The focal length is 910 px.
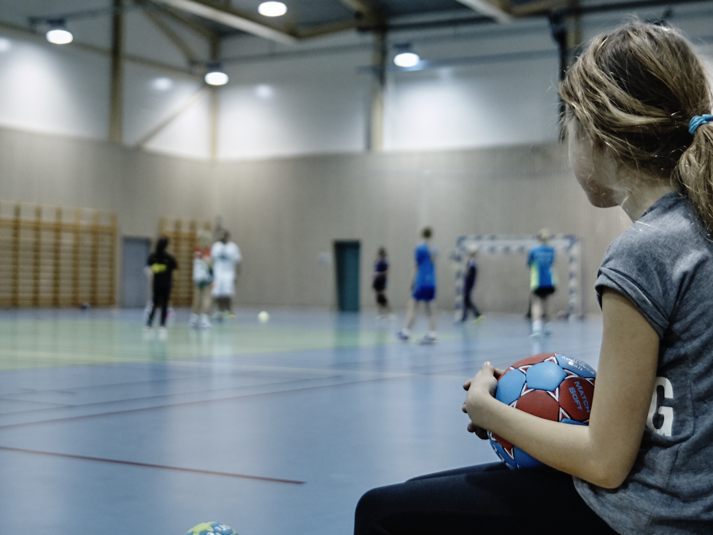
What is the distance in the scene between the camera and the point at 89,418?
5.82m

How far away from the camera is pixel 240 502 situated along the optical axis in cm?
366

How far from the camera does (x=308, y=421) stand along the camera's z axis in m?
5.89

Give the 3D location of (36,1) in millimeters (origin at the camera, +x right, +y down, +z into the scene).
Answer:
(-8784, -7305, 24942)

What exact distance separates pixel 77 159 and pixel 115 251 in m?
3.13

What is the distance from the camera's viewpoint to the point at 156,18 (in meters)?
28.7

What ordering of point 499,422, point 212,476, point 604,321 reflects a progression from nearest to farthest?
1. point 604,321
2. point 499,422
3. point 212,476

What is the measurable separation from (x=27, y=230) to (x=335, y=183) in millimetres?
9632

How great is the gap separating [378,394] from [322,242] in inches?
895

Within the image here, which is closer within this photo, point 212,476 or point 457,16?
point 212,476

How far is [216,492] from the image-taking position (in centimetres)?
383

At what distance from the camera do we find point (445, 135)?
91.3 ft

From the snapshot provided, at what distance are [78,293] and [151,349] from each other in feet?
53.5

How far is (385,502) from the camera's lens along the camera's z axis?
6.41ft

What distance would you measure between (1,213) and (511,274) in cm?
1459

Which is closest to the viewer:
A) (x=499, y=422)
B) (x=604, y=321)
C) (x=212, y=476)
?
(x=604, y=321)

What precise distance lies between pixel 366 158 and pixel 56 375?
21.3 meters

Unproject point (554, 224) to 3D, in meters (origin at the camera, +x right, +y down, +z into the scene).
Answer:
(5.73, -1.23, 26.38)

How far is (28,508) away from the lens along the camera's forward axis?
3.51 m

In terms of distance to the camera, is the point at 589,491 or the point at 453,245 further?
the point at 453,245

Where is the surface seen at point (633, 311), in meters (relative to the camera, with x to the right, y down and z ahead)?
(0.47, 0.08, 1.56)

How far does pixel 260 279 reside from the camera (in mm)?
31168

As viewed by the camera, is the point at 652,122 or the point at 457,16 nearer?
the point at 652,122
